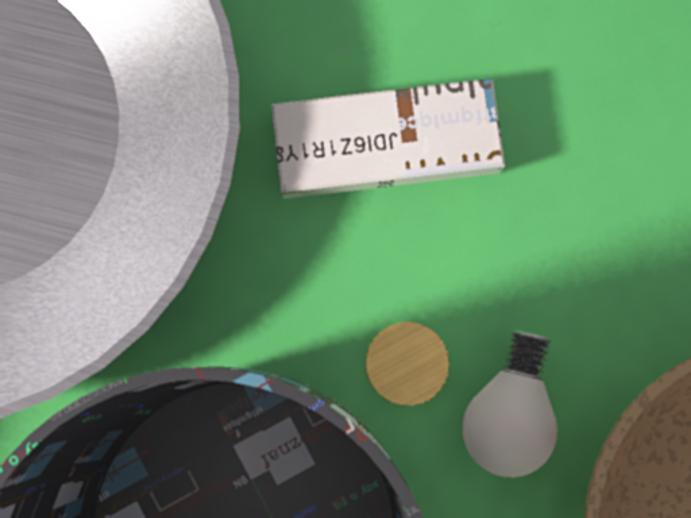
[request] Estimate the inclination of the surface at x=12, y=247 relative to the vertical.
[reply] 90°
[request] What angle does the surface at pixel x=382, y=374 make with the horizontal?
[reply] 0°
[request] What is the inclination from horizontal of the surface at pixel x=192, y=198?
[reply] 34°
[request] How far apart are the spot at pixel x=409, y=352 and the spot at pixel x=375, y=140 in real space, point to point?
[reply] 6.3cm
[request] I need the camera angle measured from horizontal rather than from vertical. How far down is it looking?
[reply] 84°
